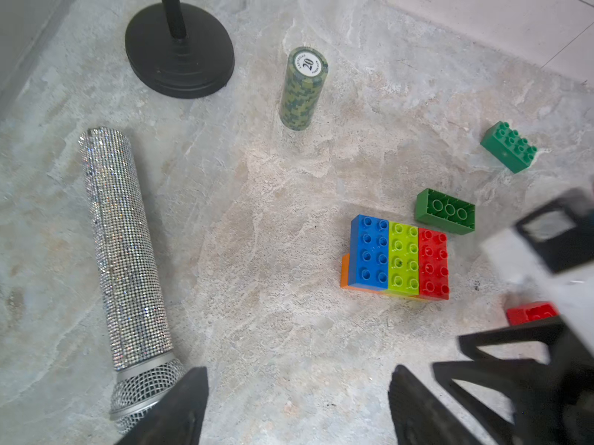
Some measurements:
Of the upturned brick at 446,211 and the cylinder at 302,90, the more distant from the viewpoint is the upturned brick.
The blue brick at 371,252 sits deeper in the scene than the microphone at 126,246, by 3.7 centimetres.
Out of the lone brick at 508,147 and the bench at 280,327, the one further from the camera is the lone brick.
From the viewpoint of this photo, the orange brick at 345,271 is 24.6 centimetres away.
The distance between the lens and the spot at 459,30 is 43.2 centimetres.
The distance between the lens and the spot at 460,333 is 26.1 centimetres.
